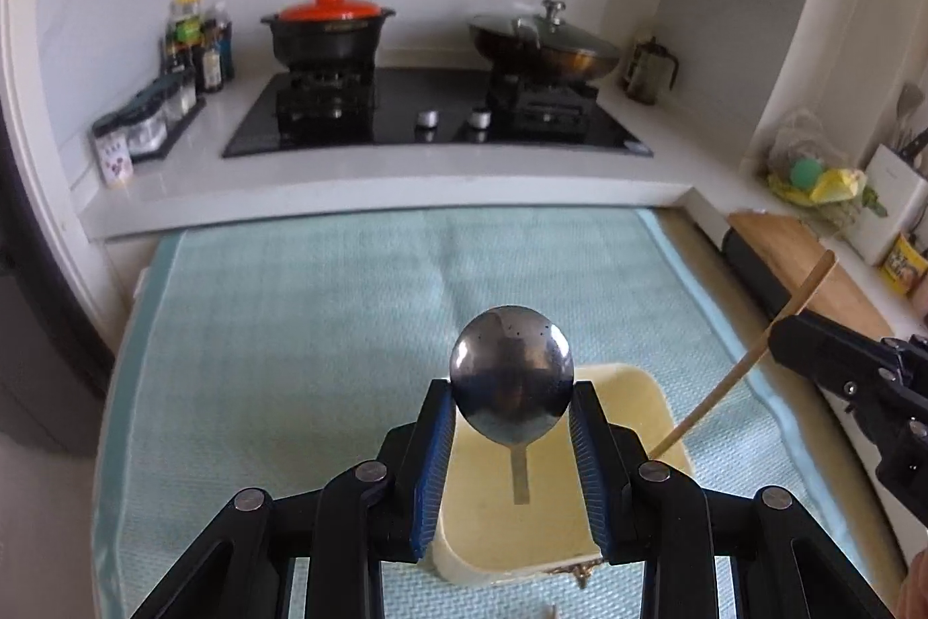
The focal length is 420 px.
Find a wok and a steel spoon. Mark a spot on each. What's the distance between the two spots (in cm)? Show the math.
Wok: pixel (547, 44), depth ≈ 60.8 cm
Steel spoon: pixel (511, 377), depth ≈ 11.0 cm
Offset across the image ≈ 43.4 cm
Depth offset = 60.8 − 11.0 = 49.8 cm
Distance = √(offset across the image² + depth offset²) = √(43.4² + 49.8²) = 66.1 cm
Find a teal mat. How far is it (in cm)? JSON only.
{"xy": [312, 326], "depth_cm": 40.2}
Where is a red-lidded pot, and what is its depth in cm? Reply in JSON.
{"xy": [328, 31], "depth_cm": 53.5}
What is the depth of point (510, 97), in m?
0.756
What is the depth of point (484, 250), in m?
0.534
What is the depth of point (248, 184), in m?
0.461
